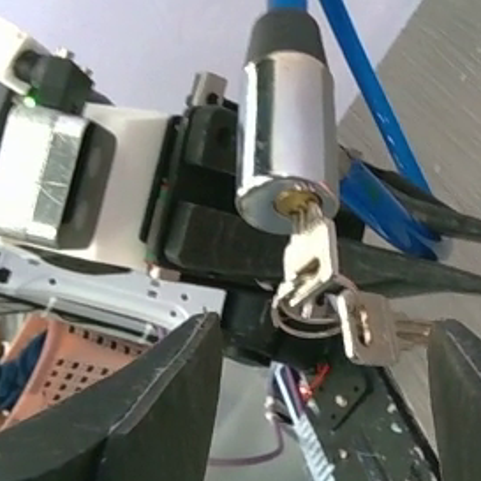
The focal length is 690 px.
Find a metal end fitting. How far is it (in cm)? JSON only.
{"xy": [286, 148], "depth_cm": 16.1}
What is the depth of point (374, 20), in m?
0.909
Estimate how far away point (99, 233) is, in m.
0.245
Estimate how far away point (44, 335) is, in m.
1.066
